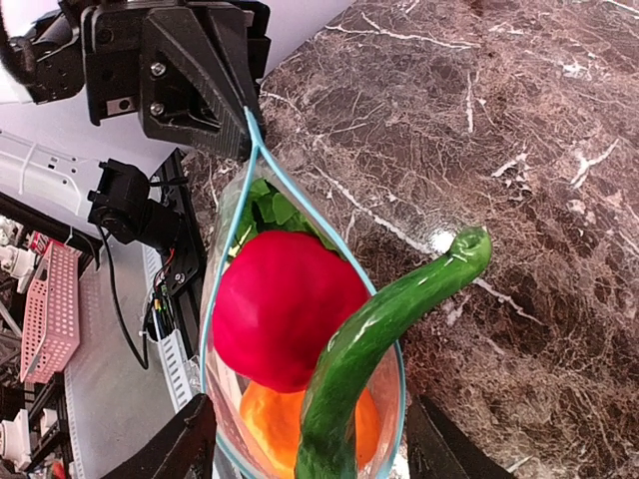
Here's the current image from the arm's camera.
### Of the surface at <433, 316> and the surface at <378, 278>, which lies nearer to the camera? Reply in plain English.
The surface at <433, 316> sits closer.

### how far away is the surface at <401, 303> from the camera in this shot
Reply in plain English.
92 mm.

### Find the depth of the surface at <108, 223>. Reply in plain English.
I'd say 370 mm.

